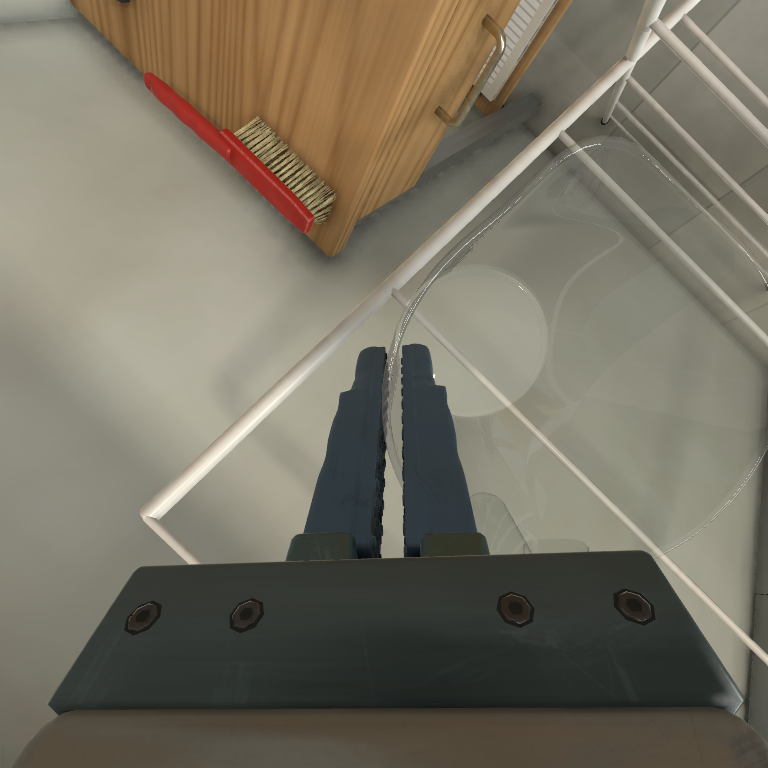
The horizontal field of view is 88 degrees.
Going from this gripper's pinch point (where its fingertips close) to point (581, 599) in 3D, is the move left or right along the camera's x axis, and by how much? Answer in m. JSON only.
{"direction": "right", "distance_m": 0.022}

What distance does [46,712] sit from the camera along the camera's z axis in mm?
330

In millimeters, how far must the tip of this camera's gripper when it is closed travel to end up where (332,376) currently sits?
401

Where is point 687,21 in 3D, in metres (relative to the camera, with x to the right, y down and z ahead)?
(0.347, -0.415, 0.450)

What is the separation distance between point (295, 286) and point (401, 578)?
58.2 cm

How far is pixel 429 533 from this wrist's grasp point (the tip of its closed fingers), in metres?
0.099

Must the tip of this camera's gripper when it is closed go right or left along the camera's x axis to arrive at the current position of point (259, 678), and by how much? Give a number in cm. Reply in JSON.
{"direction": "left", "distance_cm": 2.0}

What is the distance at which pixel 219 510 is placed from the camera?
0.439 meters

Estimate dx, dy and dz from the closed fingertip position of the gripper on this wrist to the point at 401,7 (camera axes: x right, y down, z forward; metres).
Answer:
(0.011, -0.330, 0.187)

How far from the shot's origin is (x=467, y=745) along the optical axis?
4.0 centimetres

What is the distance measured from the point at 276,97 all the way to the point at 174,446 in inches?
17.43

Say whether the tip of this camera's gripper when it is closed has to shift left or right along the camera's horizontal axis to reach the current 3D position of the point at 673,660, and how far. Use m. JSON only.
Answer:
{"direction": "right", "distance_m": 0.029}

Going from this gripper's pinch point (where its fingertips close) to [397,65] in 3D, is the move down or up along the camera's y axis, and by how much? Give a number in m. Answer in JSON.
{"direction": "up", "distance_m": 0.304}

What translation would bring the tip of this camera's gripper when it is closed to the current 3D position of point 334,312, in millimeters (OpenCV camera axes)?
(-81, -101, 438)

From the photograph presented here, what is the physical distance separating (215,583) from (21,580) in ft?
1.462

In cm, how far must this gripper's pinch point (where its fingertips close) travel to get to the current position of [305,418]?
37.3

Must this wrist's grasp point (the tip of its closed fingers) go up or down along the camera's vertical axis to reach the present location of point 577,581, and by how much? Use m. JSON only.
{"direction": "down", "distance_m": 0.036}

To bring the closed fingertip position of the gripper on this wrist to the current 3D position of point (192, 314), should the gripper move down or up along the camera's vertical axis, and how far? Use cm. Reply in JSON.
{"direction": "up", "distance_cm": 8.2}

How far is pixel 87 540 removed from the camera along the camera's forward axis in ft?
1.259

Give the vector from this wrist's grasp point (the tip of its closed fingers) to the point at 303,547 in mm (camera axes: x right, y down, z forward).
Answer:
(-20, 39, -94)
